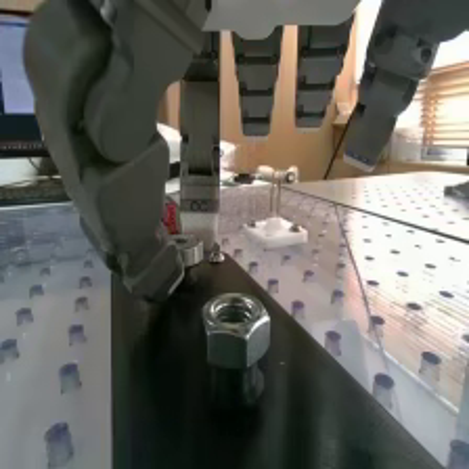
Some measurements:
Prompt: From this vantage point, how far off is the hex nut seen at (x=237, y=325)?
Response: Relative to the camera, the hex nut seen at (x=237, y=325) sits at a depth of 3.0 inches.

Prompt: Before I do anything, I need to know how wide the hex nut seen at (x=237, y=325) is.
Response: In reality, the hex nut seen at (x=237, y=325) is 0.7 inches wide.

